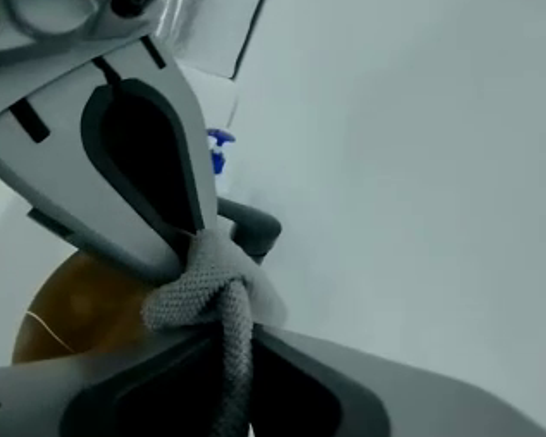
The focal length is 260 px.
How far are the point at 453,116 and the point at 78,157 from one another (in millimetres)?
253

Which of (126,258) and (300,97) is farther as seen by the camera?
(300,97)

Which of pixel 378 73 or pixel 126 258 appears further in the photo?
pixel 378 73

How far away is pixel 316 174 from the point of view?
1.060 feet

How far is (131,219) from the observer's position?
8.2 cm

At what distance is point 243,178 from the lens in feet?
1.612

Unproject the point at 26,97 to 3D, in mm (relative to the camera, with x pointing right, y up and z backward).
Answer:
(-69, 33, -49)

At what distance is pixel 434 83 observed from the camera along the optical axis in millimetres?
199

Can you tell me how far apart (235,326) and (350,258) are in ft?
0.618

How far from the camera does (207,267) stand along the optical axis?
4.30 inches

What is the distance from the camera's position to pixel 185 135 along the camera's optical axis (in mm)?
106

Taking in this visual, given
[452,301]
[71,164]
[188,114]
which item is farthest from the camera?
[452,301]

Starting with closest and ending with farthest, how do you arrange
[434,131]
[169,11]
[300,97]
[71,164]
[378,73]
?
[71,164]
[434,131]
[378,73]
[300,97]
[169,11]

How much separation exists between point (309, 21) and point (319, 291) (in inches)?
16.16

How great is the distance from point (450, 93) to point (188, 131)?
21.7 cm

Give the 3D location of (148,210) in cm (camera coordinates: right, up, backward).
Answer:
(-4.6, 0.2, -8.9)

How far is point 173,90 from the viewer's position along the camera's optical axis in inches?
3.92

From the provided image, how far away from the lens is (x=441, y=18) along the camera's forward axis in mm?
185

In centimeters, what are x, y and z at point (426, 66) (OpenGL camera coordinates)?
(14.8, 13.8, -20.4)

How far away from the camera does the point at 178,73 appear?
0.335 ft

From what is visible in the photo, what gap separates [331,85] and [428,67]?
5.27 inches

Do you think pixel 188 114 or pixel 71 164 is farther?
pixel 188 114

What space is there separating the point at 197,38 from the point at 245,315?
63.6 cm
